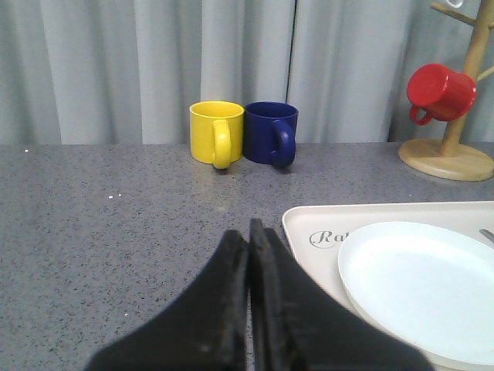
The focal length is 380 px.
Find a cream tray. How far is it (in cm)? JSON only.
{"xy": [297, 220], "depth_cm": 47.1}
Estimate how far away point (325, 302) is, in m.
0.08
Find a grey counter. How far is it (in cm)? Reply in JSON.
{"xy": [101, 209], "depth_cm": 48.1}
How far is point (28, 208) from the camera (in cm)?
47.9
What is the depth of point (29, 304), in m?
0.34
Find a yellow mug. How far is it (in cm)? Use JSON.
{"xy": [217, 134], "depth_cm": 55.9}
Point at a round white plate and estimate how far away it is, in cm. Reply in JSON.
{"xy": [421, 287], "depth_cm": 37.5}
